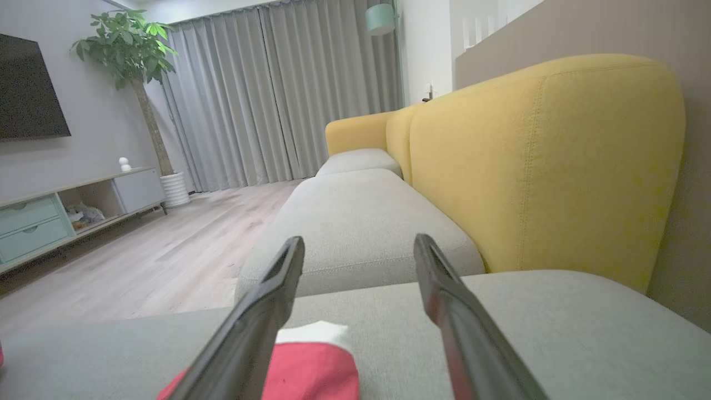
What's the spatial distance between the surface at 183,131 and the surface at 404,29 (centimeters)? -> 291 cm
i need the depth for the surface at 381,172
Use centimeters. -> 140 cm
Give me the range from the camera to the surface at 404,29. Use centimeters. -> 271 cm
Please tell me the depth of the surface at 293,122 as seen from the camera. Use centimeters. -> 343 cm
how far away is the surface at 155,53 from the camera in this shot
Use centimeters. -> 260 cm
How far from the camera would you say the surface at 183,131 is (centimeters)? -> 347 cm
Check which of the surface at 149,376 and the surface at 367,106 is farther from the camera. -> the surface at 367,106
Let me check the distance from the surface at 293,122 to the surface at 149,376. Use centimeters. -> 349 cm
